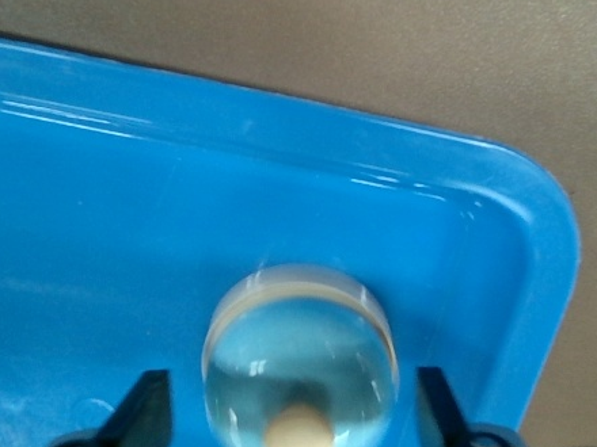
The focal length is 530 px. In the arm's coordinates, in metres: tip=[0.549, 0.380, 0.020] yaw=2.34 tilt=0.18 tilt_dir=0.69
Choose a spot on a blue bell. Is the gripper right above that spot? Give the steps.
Blue bell: pixel (300, 378)
Going straight down, the gripper lands at: (292, 386)
Offset right in the image ≈ 0.003 m
Offset up in the image ≈ 0.013 m
Image right, in the arm's axes = (cos(yaw), sin(yaw)) = (cos(2.34), sin(2.34)) = (-0.696, 0.718)
Image up, in the arm's axes = (-sin(yaw), cos(yaw)) = (-0.718, -0.696)
Move = offset right × image right + offset up × image up = 0.003 × (-0.696, 0.718) + 0.013 × (-0.718, -0.696) = (-0.011, -0.007) m
Goal = tip + move = (0.549, 0.380) + (-0.011, -0.007) = (0.538, 0.373) m
Distance to move = √((-0.011)² + (-0.007)²) = 0.013 m
Lined up (within 0.02 m)? 0.013 < 0.02, so yes
